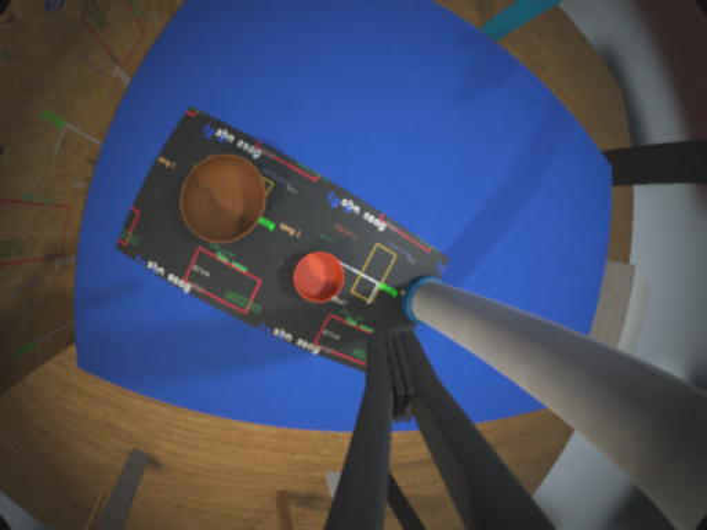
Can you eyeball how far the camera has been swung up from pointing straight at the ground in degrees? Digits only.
18
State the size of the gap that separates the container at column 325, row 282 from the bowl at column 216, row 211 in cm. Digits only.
8.0
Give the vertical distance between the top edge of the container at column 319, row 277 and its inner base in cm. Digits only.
3.0
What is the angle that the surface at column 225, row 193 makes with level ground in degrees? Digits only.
0
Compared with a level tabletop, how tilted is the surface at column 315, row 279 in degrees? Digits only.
0
